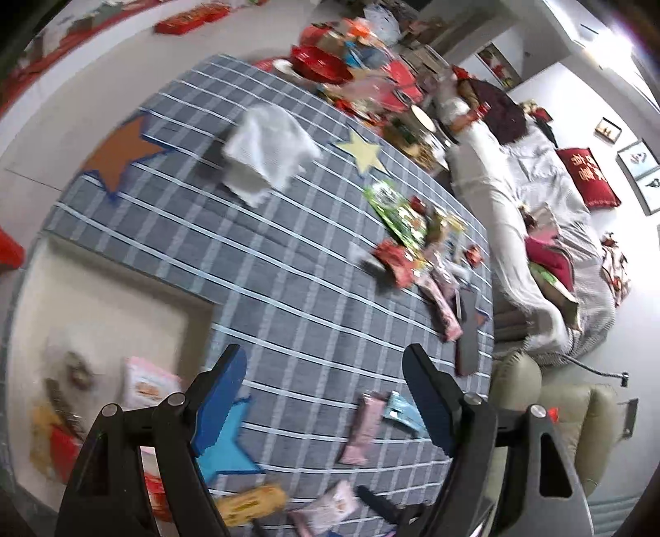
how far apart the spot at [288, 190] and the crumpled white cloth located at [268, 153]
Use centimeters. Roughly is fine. About 6 centimeters.
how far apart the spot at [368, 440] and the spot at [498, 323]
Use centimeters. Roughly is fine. About 103 centimeters.
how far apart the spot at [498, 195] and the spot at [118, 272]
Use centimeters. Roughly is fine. About 158 centimeters.
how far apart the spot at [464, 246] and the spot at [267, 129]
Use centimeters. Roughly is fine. About 45 centimeters.
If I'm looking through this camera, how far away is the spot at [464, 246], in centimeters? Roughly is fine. About 49 centimeters.
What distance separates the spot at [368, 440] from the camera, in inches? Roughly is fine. About 10 inches.
